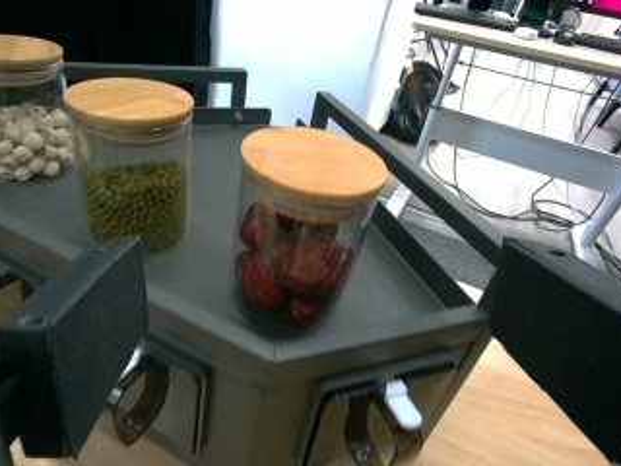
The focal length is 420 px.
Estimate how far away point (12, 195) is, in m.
0.286
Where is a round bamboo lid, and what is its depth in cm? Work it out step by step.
Location: (311, 166)
Opposite edges: (243, 150), (382, 184)
Size in pixels = √((382 - 243)² + (184 - 150)²) = 143 px
Actual size ≈ 6.2 cm
Depth = focal length × actual size / size in pixels = 420 × 6.2 / 143 = 18.2 cm
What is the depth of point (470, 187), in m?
2.023
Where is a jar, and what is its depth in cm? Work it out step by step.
Location: (130, 113)
Opposite edges: (78, 165), (189, 165)
Size in pixels = 189 - 78 = 111 px
Actual size ≈ 5.8 cm
Depth = focal length × actual size / size in pixels = 420 × 5.8 / 111 = 21.9 cm
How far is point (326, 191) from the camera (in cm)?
16.7
